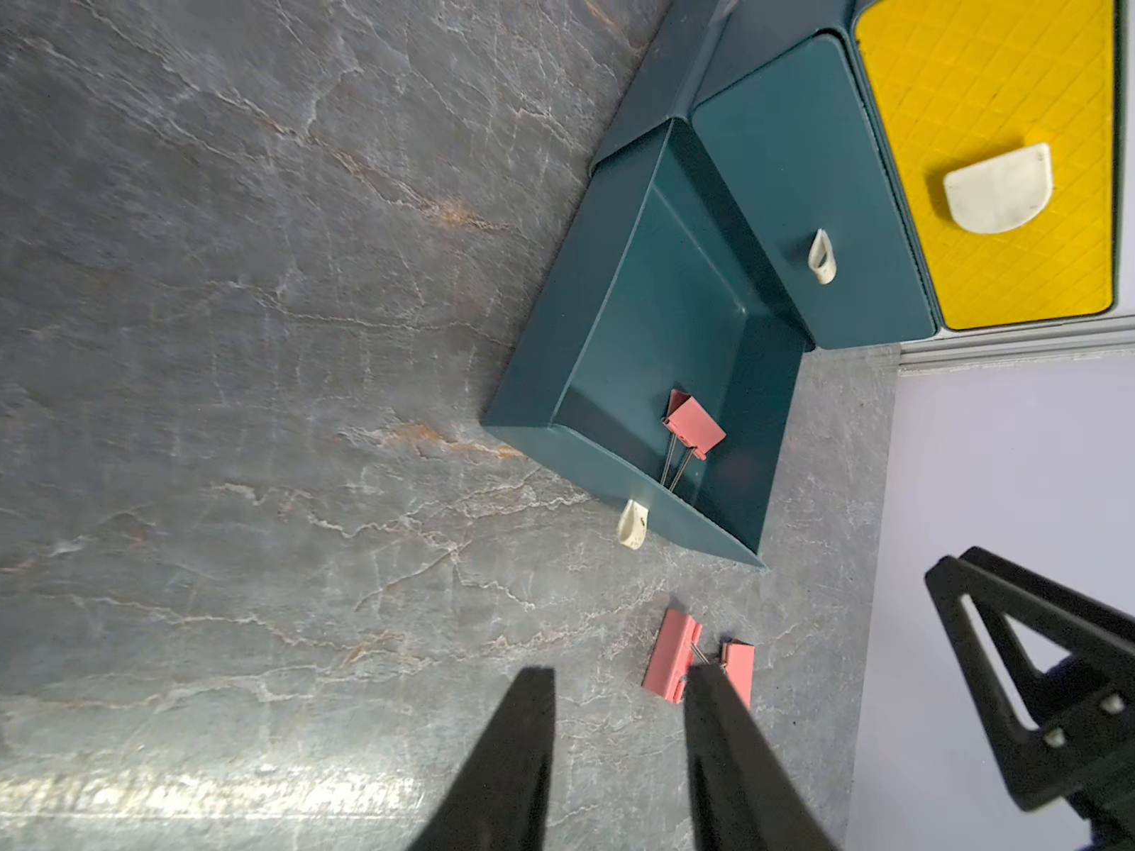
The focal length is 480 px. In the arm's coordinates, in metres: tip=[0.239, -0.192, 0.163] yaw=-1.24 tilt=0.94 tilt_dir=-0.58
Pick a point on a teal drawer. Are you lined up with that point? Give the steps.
Teal drawer: pixel (784, 131)
Spot straight below the gripper: (348, 566)
Gap right in the picture ≈ 0.142 m
Gap up in the picture ≈ 0.182 m
Picture right, in the arm's axes = (cos(yaw), sin(yaw)) = (cos(-1.24), sin(-1.24)) = (0.325, -0.946)
Picture up, in the arm's axes = (-sin(yaw), cos(yaw)) = (0.946, 0.325)
Move = gap right × picture right + gap up × picture up = 0.142 × (0.325, -0.946) + 0.182 × (0.946, 0.325) = (0.218, -0.075) m
New position = tip + move = (0.239, -0.192) + (0.218, -0.075) = (0.457, -0.267) m
Length of the move = √(0.218² + (-0.075)²) = 0.231 m
Lined up (within 0.02 m)? 0.231 ≥ 0.02, so no
